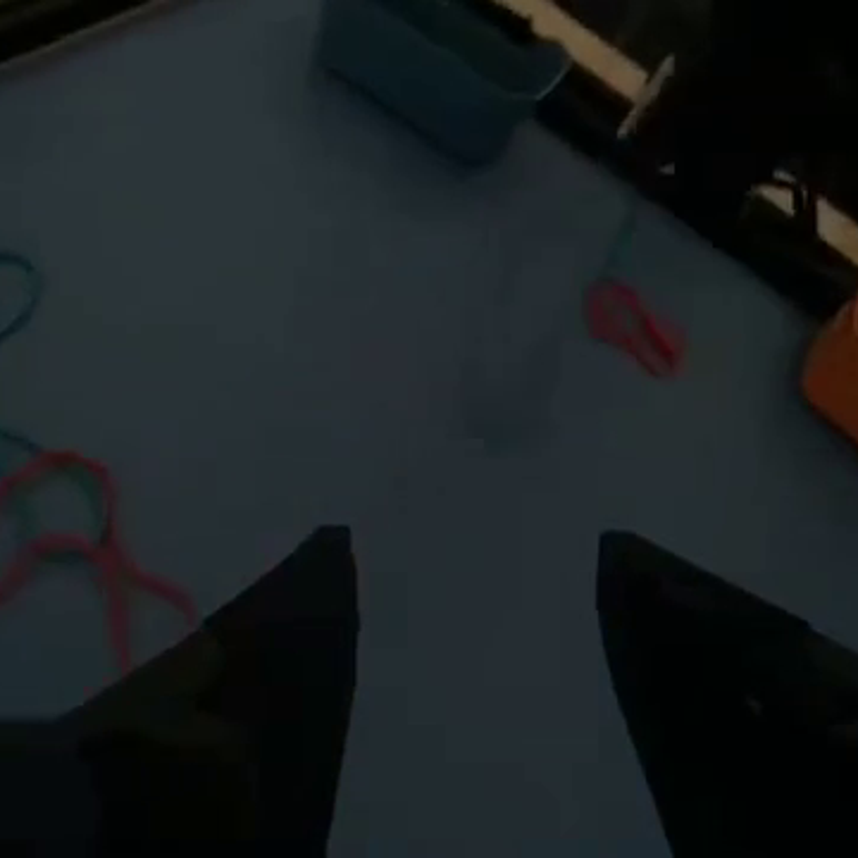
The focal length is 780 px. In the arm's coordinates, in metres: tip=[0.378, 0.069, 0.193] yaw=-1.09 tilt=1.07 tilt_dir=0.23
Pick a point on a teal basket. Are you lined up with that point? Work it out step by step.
Teal basket: at (432, 60)
Spot straight below the gripper: (203, 837)
Offset right in the image ≈ 0.049 m
Offset up in the image ≈ 0.404 m
Image right, in the arm's axes = (cos(yaw), sin(yaw)) = (cos(-1.09), sin(-1.09)) = (0.462, -0.887)
Image up, in the arm's axes = (-sin(yaw), cos(yaw)) = (0.887, 0.462)
Move = offset right × image right + offset up × image up = 0.049 × (0.462, -0.887) + 0.404 × (0.887, 0.462) = (0.381, 0.143) m
Target = tip + move = (0.378, 0.069) + (0.381, 0.143) = (0.759, 0.212) m
Length of the move = √(0.381² + 0.143²) = 0.407 m
Lined up (within 0.02 m)? 0.407 ≥ 0.02, so no
